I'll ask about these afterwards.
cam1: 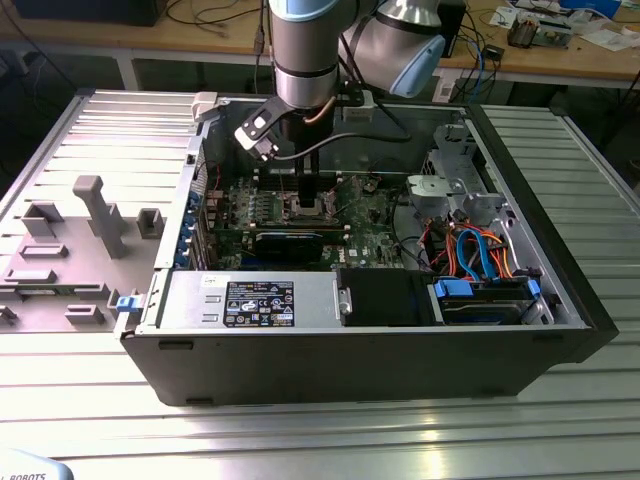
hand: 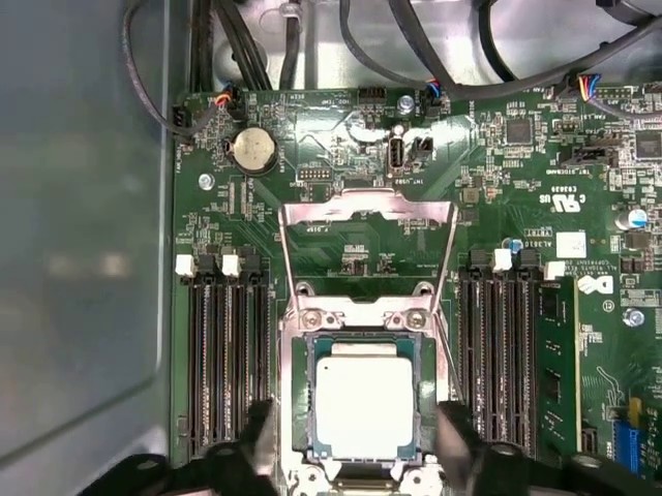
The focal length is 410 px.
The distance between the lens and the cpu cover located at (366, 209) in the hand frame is 18.7 centimeters.
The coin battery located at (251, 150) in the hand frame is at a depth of 18.9 centimeters.
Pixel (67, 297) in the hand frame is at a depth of 12.6 centimeters.
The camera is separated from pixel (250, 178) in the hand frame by 19.4 centimeters.
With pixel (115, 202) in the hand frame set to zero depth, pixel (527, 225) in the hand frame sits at 3.4 centimeters.
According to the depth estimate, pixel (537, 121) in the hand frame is 18.8 centimeters from the camera.
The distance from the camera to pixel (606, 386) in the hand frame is 18.1 centimeters.
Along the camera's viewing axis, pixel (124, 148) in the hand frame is 15.8 centimeters out.
